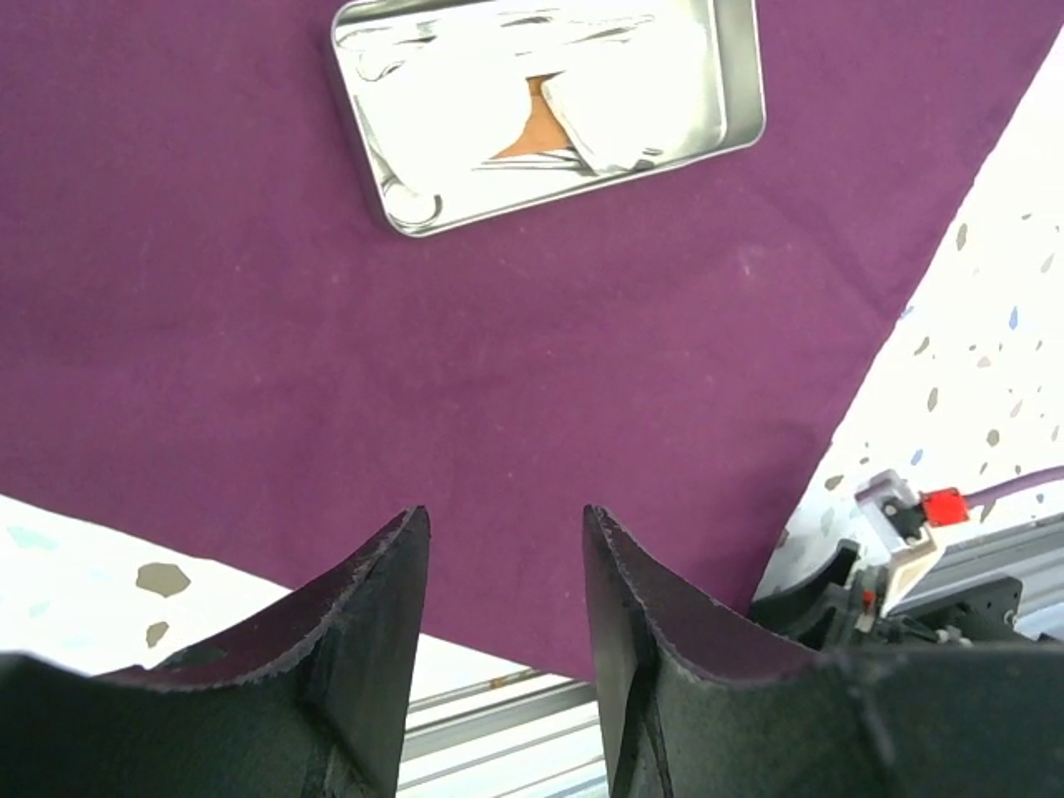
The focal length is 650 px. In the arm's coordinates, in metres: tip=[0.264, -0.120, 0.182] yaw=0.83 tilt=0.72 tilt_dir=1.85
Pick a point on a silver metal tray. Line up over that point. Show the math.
Silver metal tray: at (725, 120)
Where the gripper would land: (368, 376)
Error right in the picture ≈ 0.191 m
Error up in the picture ≈ 0.123 m
Picture right, in the arm's axes = (cos(yaw), sin(yaw)) = (cos(0.83), sin(0.83)) = (0.675, 0.738)
Picture up, in the arm's axes = (-sin(yaw), cos(yaw)) = (-0.738, 0.675)
Move = error right × picture right + error up × picture up = 0.191 × (0.675, 0.738) + 0.123 × (-0.738, 0.675) = (0.038, 0.224) m
Goal = tip + move = (0.264, -0.120) + (0.038, 0.224) = (0.302, 0.104) m
Length of the move = √(0.038² + 0.224²) = 0.227 m
Already lined up (within 0.02 m)? 0.227 ≥ 0.02, so no
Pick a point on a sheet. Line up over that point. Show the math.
Sheet: at (245, 373)
Where the gripper would land: (368, 376)
Error right in the picture ≈ -0.051 m
Error up in the picture ≈ 0.005 m
Picture right, in the arm's axes = (cos(yaw), sin(yaw)) = (cos(0.83), sin(0.83)) = (0.675, 0.738)
Picture up, in the arm's axes = (-sin(yaw), cos(yaw)) = (-0.738, 0.675)
Move = error right × picture right + error up × picture up = -0.051 × (0.675, 0.738) + 0.005 × (-0.738, 0.675) = (-0.038, -0.034) m
Goal = tip + move = (0.264, -0.120) + (-0.038, -0.034) = (0.226, -0.154) m
Length of the move = √((-0.038)² + (-0.034)²) = 0.051 m
Already lined up (within 0.02 m)? 0.051 ≥ 0.02, so no
